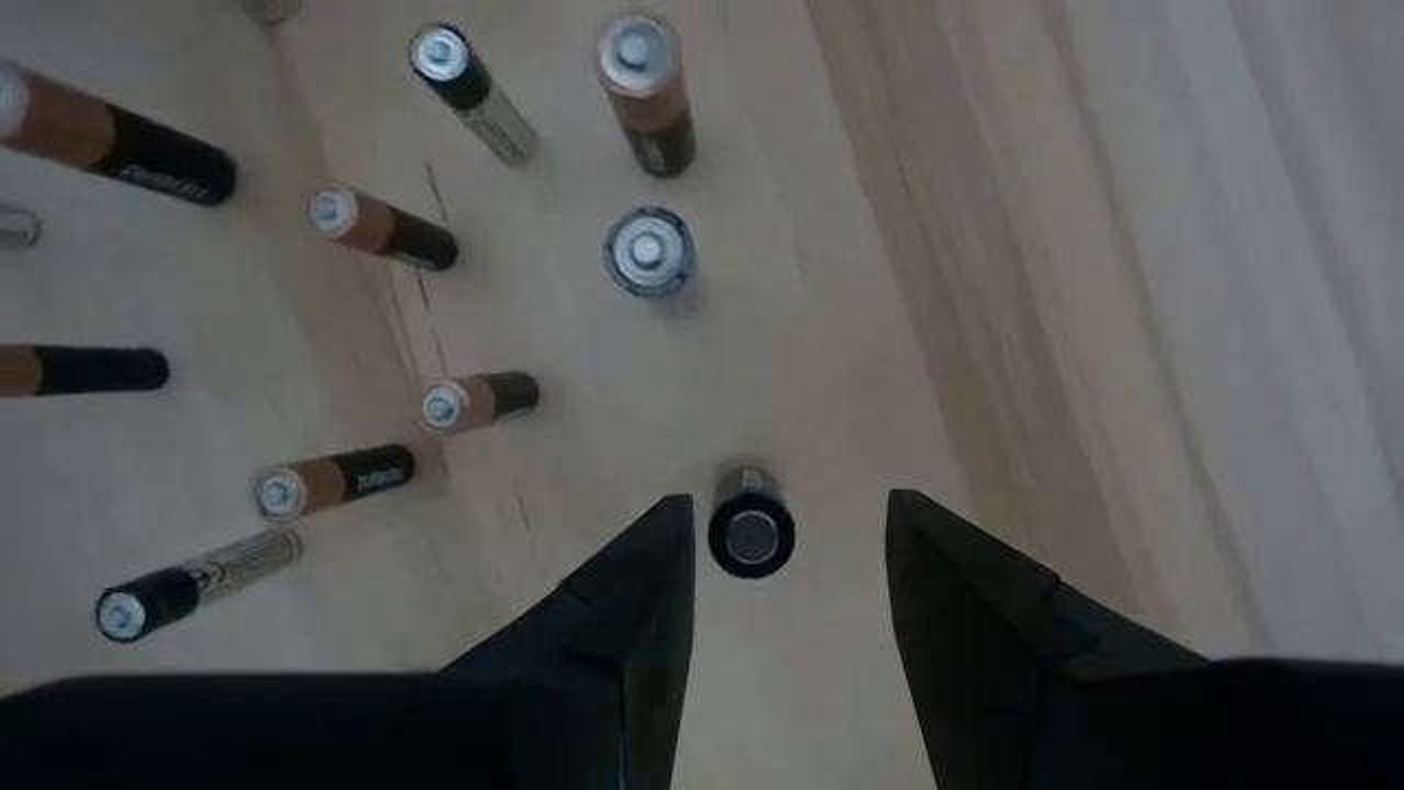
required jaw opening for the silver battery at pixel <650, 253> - 14 mm
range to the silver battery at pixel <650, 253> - 110 mm
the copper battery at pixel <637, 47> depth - 108 mm
